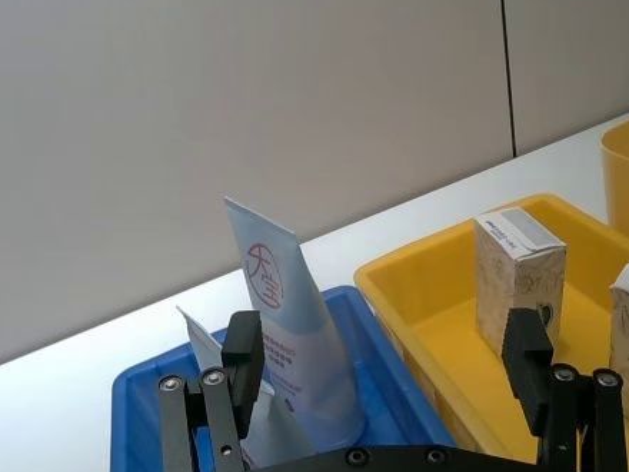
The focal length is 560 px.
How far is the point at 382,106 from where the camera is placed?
0.59 metres

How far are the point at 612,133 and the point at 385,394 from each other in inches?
10.18

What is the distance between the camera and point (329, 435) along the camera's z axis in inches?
12.49

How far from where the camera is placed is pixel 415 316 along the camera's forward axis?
0.45 meters

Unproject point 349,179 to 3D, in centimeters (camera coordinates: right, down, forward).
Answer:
(3.9, -6.1, 61.2)

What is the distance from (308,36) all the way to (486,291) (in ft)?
0.96

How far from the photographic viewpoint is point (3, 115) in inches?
17.89

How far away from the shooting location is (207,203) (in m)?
0.55

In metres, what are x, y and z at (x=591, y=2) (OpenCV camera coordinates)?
(0.336, -0.285, 0.665)

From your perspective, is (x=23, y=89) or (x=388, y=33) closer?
(x=23, y=89)

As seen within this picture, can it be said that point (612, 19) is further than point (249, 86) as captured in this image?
Yes

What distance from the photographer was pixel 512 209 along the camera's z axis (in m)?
0.38

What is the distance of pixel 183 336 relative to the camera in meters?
0.50

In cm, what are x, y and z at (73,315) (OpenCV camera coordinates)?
(-22.2, 7.4, 53.8)

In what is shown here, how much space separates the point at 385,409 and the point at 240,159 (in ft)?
0.93

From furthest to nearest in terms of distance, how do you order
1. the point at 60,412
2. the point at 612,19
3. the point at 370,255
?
the point at 612,19, the point at 370,255, the point at 60,412

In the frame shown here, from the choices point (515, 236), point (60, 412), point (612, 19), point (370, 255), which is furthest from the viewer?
point (612, 19)

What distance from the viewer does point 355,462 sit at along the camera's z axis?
0.376ft

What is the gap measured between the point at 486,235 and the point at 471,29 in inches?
13.03

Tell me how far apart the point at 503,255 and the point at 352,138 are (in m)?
0.28

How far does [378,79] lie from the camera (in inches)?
22.87

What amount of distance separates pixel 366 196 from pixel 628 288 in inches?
14.78

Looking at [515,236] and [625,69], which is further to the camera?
[625,69]
